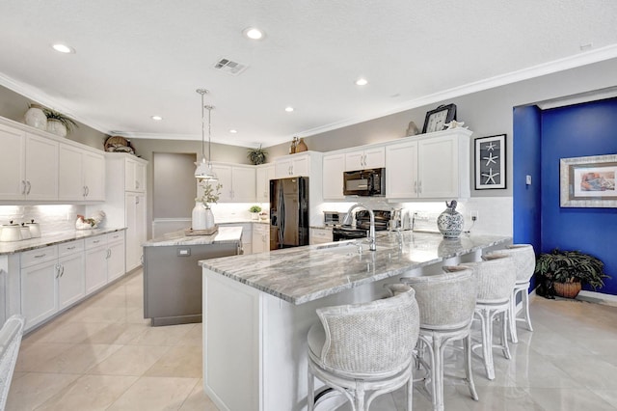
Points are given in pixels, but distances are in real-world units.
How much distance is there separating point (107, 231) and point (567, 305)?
21.2 feet

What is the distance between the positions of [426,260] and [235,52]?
2.46 m

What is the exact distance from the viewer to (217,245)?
3219 millimetres

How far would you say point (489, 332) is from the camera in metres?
2.23

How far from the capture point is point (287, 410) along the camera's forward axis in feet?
5.21

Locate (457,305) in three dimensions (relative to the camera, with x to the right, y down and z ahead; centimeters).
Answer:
(87, 58, 171)

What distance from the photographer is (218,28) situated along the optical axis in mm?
2369

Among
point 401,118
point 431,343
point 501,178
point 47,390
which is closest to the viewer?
point 431,343

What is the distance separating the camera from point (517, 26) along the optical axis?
93.4 inches

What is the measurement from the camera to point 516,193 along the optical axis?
133 inches

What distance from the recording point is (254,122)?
5.14 metres

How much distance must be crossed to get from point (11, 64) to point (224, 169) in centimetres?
366

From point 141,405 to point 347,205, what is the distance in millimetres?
3968

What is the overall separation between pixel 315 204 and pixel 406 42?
10.4 feet

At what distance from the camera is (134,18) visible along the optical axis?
2.25 metres

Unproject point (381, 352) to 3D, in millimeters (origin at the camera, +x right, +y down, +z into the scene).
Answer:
(318, 642, 1280)

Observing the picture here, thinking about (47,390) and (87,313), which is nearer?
(47,390)

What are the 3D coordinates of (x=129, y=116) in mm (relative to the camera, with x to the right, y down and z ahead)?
(-2873, -1433, 4707)

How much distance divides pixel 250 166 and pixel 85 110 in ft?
10.3

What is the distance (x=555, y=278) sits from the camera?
385 centimetres

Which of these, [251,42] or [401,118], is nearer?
[251,42]

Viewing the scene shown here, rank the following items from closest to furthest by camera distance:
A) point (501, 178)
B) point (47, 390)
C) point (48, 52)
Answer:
point (47, 390)
point (48, 52)
point (501, 178)

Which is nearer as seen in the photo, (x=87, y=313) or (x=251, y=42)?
(x=251, y=42)
